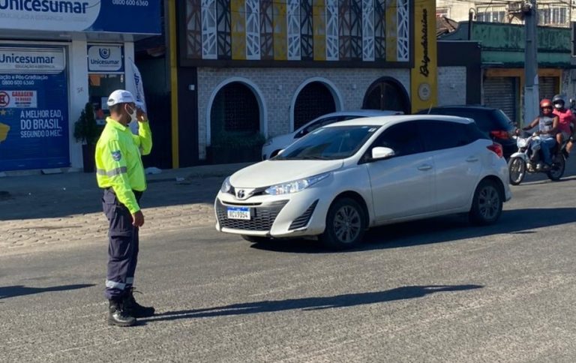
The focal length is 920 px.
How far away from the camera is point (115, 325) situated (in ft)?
25.0

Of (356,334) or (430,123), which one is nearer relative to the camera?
(356,334)

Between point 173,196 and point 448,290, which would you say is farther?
point 173,196

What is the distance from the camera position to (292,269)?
32.9 feet

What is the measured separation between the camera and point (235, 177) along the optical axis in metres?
11.5

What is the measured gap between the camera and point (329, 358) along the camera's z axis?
6590 mm

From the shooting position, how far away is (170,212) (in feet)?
51.3

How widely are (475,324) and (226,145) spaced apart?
17.7m

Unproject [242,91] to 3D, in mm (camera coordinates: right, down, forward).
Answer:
(-1272, -2513, 25734)

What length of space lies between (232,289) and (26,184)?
11610 millimetres

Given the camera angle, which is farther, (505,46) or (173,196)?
(505,46)

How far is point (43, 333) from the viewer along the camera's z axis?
7.41 m

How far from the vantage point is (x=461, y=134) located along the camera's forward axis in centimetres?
1295

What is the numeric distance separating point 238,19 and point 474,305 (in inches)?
695

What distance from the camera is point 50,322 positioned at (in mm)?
7777

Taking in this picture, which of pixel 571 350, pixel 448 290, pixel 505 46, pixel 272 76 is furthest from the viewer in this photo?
pixel 505 46

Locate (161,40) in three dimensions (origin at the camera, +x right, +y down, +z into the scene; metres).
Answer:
(-3.21, -3.58, 23.34)

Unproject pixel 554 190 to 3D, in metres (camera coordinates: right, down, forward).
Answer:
(5.16, 0.17, 17.77)

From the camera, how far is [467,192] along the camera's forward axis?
12.7 meters

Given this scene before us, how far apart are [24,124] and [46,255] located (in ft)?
33.3

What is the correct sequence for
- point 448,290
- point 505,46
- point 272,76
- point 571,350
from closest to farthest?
point 571,350 → point 448,290 → point 272,76 → point 505,46

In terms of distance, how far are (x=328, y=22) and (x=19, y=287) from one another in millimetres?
18915

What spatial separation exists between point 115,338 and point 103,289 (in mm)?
2003
